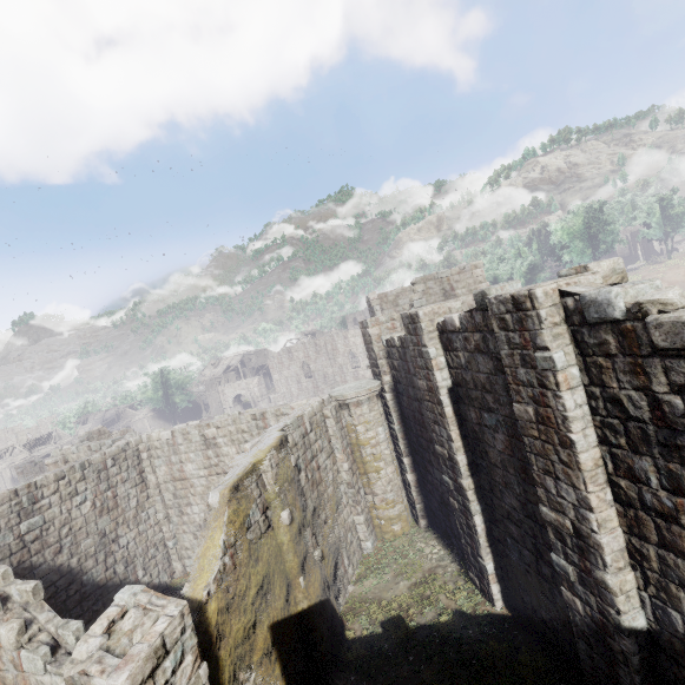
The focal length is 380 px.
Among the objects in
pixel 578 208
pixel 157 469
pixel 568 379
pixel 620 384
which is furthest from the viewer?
pixel 578 208

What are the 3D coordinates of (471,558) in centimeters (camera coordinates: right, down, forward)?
(375, 631, 1094)

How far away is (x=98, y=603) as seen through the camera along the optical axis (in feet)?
47.7

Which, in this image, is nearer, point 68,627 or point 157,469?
point 68,627

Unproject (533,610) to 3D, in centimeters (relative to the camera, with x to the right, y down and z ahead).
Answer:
(464, 653, 911)

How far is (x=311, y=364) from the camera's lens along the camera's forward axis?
58.5m

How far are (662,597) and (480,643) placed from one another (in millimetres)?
5581

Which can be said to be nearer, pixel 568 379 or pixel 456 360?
pixel 568 379

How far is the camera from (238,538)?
8.32m

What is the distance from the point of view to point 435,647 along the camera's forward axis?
9716mm

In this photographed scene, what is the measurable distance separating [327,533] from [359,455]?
3476 millimetres

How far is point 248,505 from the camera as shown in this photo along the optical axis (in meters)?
8.91

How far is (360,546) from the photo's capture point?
14.5 meters

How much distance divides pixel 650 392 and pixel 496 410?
363 centimetres

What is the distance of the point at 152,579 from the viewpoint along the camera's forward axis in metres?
16.7

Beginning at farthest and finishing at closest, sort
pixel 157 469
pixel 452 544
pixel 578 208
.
pixel 578 208
pixel 157 469
pixel 452 544

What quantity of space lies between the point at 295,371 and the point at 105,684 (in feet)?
180

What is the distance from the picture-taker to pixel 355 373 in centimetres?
5571

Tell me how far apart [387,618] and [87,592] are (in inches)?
453

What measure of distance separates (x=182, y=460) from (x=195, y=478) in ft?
3.29

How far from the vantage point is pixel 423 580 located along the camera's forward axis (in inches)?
480

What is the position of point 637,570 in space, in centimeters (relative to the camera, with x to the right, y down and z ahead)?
(460, 356, 584)
